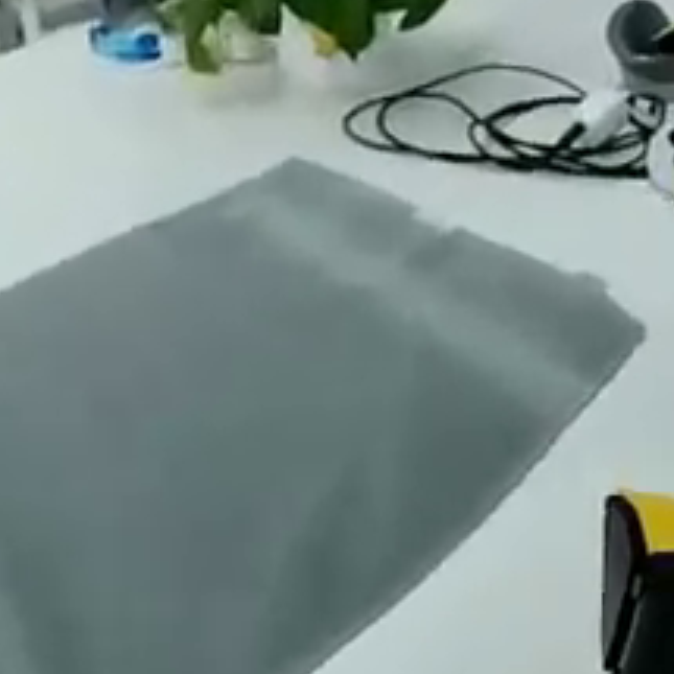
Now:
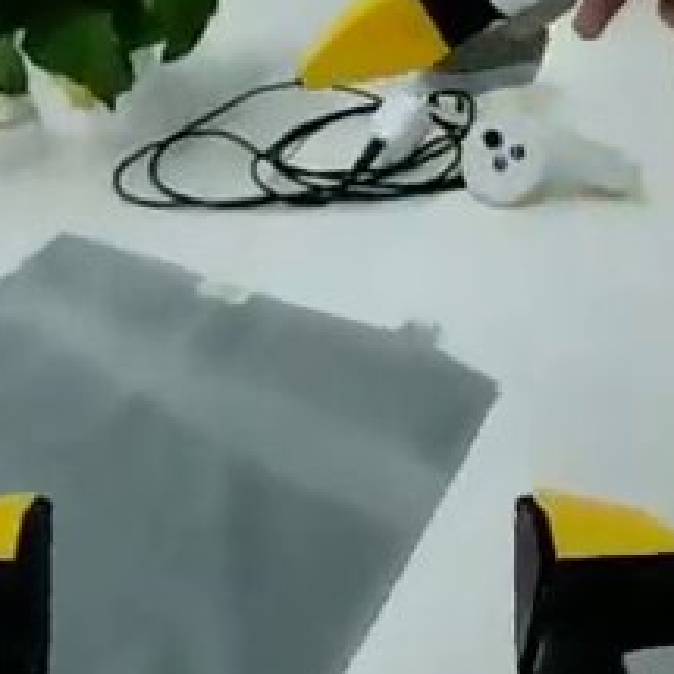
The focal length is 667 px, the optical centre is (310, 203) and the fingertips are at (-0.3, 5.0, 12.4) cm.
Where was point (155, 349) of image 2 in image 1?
[367, 258]
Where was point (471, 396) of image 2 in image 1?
[624, 334]
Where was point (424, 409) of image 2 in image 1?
[584, 337]
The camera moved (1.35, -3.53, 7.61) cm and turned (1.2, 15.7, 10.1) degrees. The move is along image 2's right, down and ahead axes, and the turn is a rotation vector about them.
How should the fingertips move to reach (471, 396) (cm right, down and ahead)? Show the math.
Same point in image 1: (624, 334)
Lens distortion: large, but it has little effect on this depth
With the camera's turn undone = (624, 334) rotated by (-1.2, -15.7, -10.1) degrees = (440, 299)
Shift in y = 299 - 396 = -97 px
Pixels from centre = 299 - 203 = 96 px
Depth = (focal length * move down - pixels from centre * move ahead) / shift = (667 * (-3.53) - 96 * 7.61) / (-97) = (-2354.51 - 730.56) / (-97) = -3085.07 / (-97) = 31.8 cm
Right of the camera ~ 8.1 cm
Down from the camera ~ 9.6 cm
From the fingertips = (right, down, depth) - fingertips = (8.1, 9.6, 31.8) - (-0.3, 5.0, 12.4) = (8.4, 4.6, 19.4) cm
Is that point where the fingertips would close? no
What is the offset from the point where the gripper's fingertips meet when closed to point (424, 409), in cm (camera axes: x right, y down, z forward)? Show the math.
Same point in image 1: (584, 337)
Lens distortion: large, but it has little effect on this depth
With the camera's turn undone = (584, 337) rotated by (-1.2, -15.7, -10.1) degrees = (408, 310)
Shift in y = 310 - 409 = -99 px
Pixels from centre = 310 - 203 = 107 px
Depth = (focal length * move down - pixels from centre * move ahead) / shift = (667 * (-3.53) - 107 * 7.61) / (-99) = (-2354.51 - 814.27) / (-99) = -3168.78 / (-99) = 32.0 cm
Right of the camera ~ 5.7 cm
Down from the camera ~ 10.3 cm
From the fingertips = (right, down, depth) - fingertips = (5.7, 10.3, 32.0) - (-0.3, 5.0, 12.4) = (6.0, 5.3, 19.6) cm
Is that point where the fingertips would close? no
